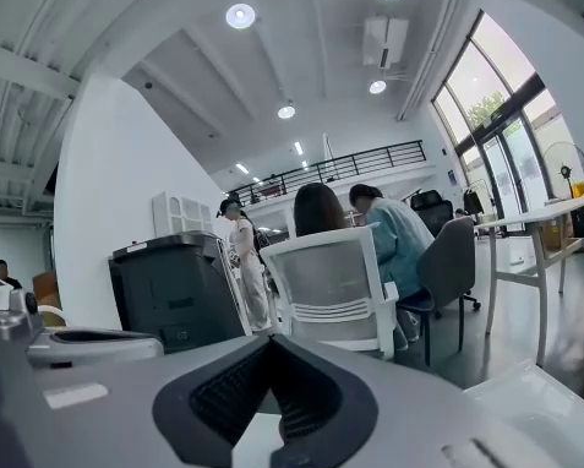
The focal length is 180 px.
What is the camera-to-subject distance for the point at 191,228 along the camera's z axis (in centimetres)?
241.4

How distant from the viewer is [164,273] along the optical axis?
0.735m

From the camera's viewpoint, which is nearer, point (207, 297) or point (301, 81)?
point (207, 297)

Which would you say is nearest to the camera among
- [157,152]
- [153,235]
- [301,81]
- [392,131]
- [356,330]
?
[356,330]

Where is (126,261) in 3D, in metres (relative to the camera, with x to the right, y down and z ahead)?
(-0.848, 0.135, 0.727)

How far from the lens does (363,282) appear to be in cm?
64.9

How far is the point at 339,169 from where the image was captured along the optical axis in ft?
18.141

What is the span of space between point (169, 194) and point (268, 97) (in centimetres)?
427.1

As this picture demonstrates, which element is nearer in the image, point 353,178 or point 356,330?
point 356,330

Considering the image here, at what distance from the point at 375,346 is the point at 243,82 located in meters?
5.798

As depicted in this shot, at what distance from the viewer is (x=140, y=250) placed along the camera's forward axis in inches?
27.13

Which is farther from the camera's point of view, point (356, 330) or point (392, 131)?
point (392, 131)

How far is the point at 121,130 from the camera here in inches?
67.01

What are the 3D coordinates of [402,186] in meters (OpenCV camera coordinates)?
(3.280, -1.409, 5.084)

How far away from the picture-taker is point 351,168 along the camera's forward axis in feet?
17.795

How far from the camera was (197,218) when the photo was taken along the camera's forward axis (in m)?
2.620

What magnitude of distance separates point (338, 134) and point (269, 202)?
3127 millimetres

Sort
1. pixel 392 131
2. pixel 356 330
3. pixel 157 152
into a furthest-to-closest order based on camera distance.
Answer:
pixel 392 131, pixel 157 152, pixel 356 330

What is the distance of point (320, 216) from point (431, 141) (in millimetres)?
5833

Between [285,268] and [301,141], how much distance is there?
5.994m

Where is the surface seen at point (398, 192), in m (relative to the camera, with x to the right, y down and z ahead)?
(3.349, -1.298, 5.420)

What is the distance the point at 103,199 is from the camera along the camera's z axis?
1.360 metres

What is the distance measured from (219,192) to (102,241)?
289.1 centimetres
